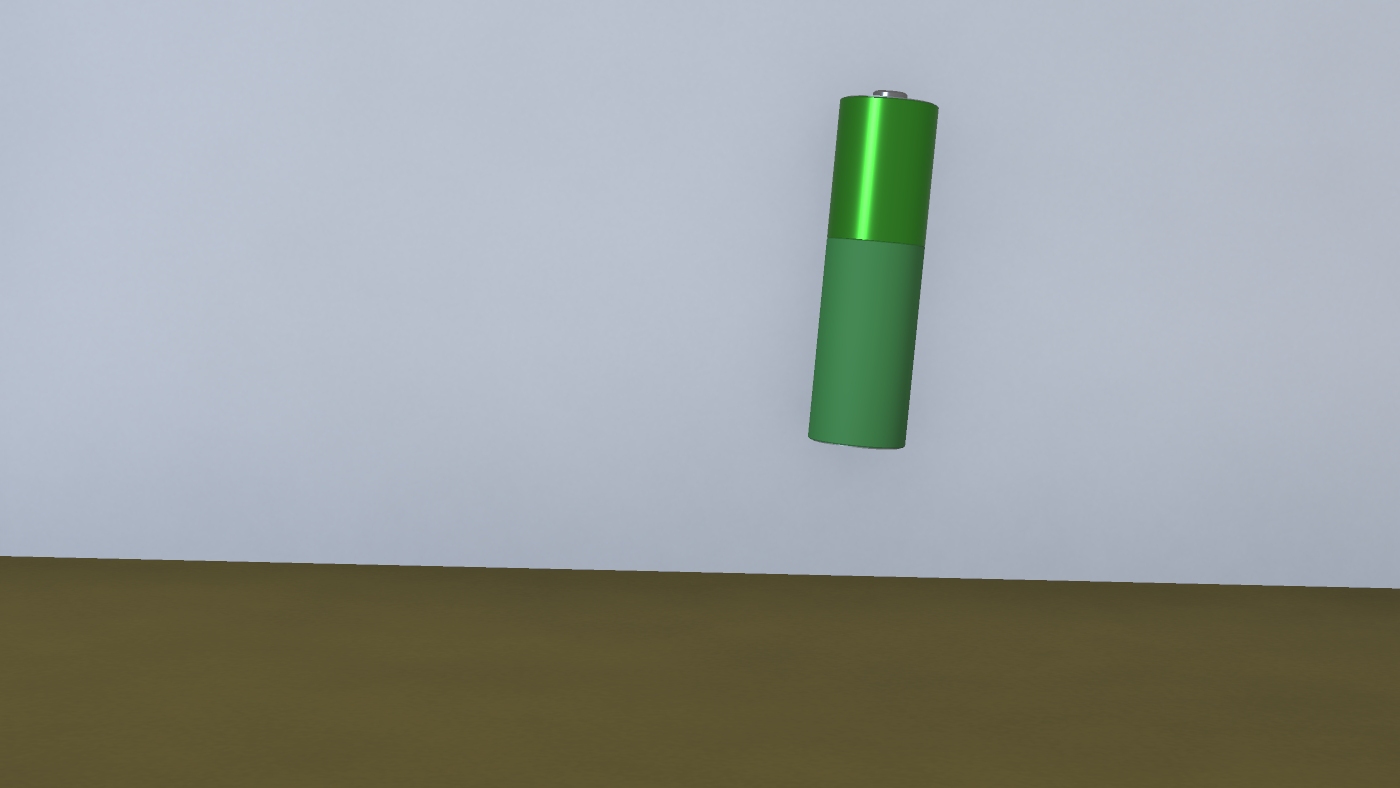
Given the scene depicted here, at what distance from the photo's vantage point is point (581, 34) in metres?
0.26

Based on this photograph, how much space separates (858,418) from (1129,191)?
5.5cm

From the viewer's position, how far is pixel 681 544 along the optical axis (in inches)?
10.51

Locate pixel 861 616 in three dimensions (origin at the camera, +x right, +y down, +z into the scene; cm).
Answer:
(2.2, 3.0, 23.5)

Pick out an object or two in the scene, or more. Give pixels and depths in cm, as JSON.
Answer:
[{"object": "battery", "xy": [873, 270], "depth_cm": 25.0}]

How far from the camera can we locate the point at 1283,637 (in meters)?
0.23

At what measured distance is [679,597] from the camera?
24.6cm

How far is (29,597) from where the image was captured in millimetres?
235

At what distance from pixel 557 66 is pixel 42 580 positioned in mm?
104

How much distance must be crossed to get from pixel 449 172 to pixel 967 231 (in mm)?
78

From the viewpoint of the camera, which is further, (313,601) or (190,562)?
(190,562)

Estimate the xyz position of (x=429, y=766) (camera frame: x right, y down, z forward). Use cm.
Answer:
(-2.5, 3.4, 16.0)

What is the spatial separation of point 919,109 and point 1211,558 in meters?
0.08

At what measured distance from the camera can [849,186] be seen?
251 millimetres

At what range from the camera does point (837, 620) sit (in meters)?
0.23

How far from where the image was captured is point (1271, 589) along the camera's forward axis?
0.26m
